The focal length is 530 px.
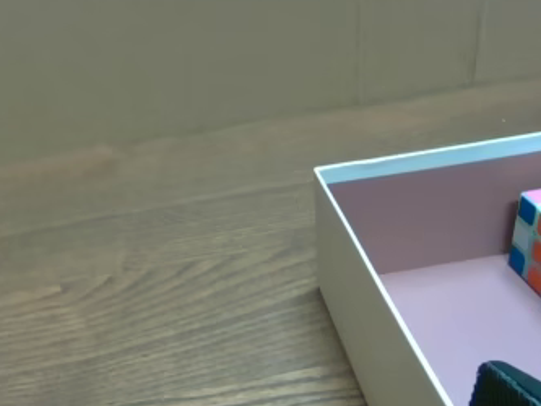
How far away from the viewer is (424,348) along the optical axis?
0.314 metres

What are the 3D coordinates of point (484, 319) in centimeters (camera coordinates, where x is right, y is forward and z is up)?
(12.8, 33.2, -7.0)

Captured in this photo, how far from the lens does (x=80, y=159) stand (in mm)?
571

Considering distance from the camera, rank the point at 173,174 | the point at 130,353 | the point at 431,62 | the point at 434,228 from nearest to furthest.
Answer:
1. the point at 130,353
2. the point at 434,228
3. the point at 173,174
4. the point at 431,62

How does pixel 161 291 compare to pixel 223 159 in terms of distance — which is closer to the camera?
pixel 161 291

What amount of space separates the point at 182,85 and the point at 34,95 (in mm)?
161

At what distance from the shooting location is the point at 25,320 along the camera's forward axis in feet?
1.164

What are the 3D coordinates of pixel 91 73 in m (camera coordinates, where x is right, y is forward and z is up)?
(-0.192, 0.549, 0.139)

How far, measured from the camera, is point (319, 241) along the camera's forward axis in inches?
13.41

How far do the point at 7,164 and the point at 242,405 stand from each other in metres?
0.431

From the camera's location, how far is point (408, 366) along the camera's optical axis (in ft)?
0.684

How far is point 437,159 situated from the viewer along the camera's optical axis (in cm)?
32.6

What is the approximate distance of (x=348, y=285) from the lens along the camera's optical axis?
0.927ft

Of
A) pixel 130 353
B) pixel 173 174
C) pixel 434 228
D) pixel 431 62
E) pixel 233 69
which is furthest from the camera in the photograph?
pixel 431 62

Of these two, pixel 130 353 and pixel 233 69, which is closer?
pixel 130 353

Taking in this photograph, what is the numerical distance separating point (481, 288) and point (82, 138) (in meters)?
0.438

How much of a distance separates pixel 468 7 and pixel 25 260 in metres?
0.531

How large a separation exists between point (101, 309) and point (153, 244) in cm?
7.9

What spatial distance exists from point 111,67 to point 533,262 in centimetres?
43.1

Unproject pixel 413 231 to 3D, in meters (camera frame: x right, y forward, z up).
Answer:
(0.091, 0.349, -0.018)

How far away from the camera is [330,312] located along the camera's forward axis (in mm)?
344

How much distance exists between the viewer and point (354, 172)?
1.041 feet

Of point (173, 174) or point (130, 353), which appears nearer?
point (130, 353)
